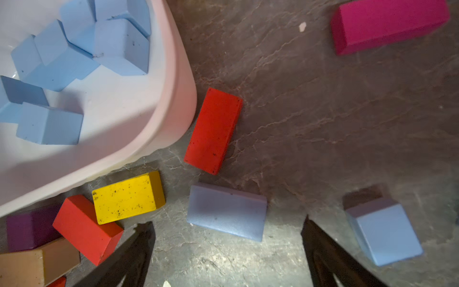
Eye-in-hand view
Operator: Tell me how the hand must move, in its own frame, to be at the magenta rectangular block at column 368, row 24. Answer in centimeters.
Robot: The gripper should go 9.7 cm to the right, 10.5 cm up and 7.0 cm forward.
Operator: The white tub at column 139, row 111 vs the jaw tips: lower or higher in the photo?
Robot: In the photo, the white tub at column 139, row 111 appears higher than the jaw tips.
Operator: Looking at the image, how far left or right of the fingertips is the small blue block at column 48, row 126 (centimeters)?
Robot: Maybe 15.6 cm to the left.
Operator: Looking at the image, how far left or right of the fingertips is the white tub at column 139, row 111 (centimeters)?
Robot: Maybe 8.4 cm to the left.
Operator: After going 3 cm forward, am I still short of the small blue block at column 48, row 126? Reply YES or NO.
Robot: YES
